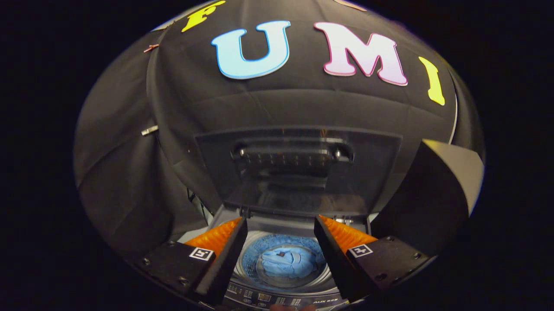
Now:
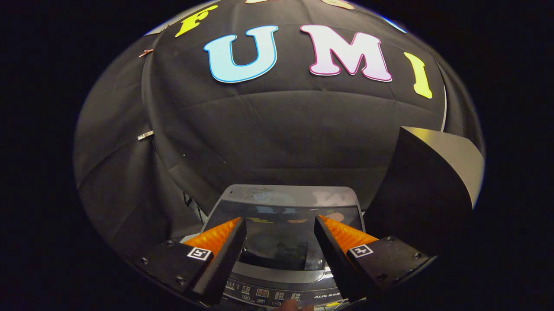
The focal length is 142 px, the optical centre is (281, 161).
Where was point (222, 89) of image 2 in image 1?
[230, 85]
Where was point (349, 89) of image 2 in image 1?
[364, 90]
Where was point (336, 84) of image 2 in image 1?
[350, 85]
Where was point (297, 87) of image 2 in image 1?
[310, 86]
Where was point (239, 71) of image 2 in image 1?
[248, 67]
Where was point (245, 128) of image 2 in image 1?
[254, 126]
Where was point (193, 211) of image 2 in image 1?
[196, 207]
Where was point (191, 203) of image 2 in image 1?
[195, 199]
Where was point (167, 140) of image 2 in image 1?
[172, 136]
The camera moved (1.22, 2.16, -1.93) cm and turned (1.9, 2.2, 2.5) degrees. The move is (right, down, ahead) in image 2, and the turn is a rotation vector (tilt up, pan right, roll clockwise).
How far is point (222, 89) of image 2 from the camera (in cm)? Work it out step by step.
Match in image 1: (230, 85)
Lens distortion: too large to triangulate
Estimated depth ≈ 46.4 cm
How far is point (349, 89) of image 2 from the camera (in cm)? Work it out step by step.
Match in image 1: (364, 90)
Lens distortion: too large to triangulate
Estimated depth ≈ 41.8 cm
